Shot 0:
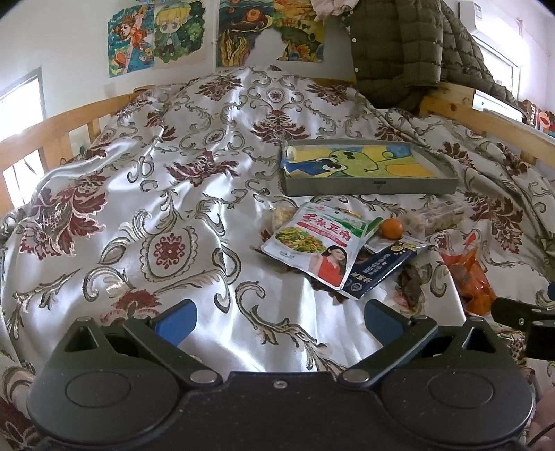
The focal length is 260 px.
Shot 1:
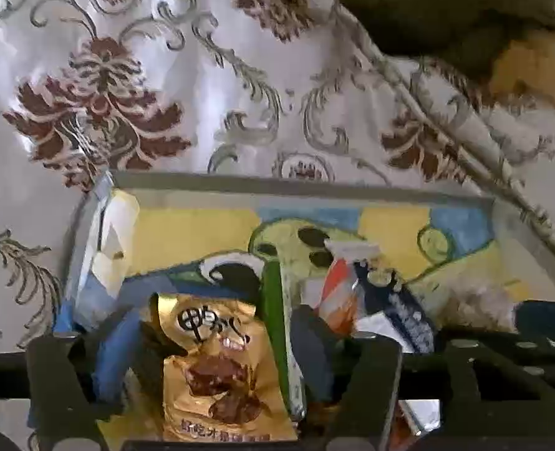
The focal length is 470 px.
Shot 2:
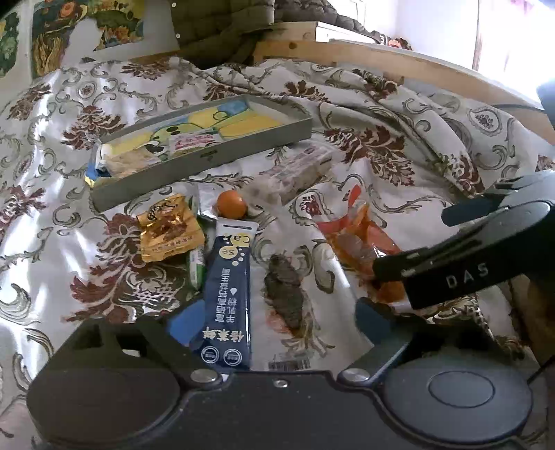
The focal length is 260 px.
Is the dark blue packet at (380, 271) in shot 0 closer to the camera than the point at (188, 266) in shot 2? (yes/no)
No.
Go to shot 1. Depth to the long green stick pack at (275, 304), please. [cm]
25.7
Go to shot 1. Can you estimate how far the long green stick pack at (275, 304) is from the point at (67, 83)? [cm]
27.3
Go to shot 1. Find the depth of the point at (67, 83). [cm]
36.9
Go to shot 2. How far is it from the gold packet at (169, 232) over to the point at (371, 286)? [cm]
19.0
